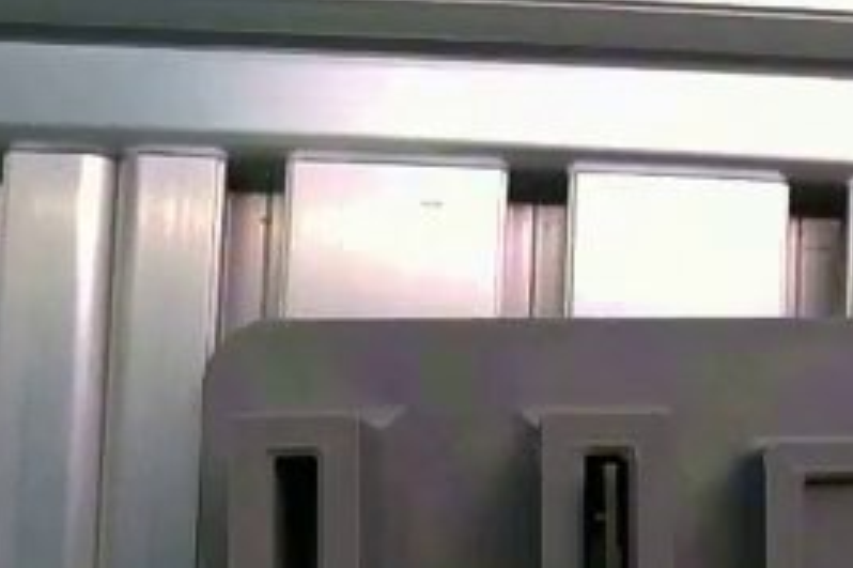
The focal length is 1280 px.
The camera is 176 millimeters above the table.
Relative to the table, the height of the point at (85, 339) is 0 millimeters.
